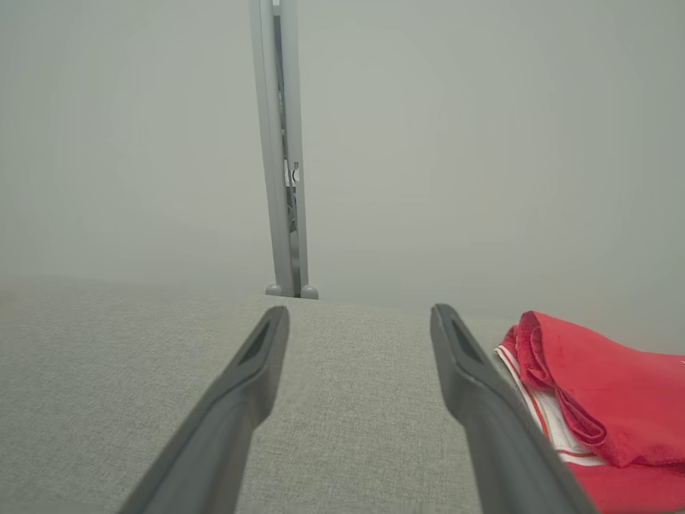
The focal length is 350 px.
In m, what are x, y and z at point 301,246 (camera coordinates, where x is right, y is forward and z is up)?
(-0.089, 0.773, 0.022)

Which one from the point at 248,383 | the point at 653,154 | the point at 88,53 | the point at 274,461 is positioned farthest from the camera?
the point at 88,53

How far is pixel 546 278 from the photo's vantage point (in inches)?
26.20

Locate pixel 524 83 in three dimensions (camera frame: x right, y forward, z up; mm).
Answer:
(293, 574, 278)

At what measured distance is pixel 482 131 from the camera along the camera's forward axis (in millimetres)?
612

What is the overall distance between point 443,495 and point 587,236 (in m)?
0.599

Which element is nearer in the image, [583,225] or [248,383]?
[248,383]

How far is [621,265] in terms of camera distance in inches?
24.59

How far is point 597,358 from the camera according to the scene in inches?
10.93

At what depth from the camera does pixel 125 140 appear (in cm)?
75.6

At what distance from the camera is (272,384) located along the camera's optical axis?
0.280 ft

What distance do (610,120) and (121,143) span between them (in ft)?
2.990

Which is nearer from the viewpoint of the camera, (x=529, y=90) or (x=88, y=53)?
(x=529, y=90)

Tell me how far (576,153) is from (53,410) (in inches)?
29.55

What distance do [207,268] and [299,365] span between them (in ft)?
1.914

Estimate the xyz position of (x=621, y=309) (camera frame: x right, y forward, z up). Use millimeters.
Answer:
(539, 648, -100)

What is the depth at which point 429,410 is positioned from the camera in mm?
264

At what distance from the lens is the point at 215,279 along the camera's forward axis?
2.734ft

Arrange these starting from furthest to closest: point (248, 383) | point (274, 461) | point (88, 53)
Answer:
point (88, 53), point (274, 461), point (248, 383)

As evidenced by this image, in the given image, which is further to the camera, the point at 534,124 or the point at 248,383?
the point at 534,124

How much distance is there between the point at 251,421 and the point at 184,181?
776 mm

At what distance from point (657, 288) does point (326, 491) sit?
0.732m

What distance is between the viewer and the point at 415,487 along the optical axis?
204 millimetres
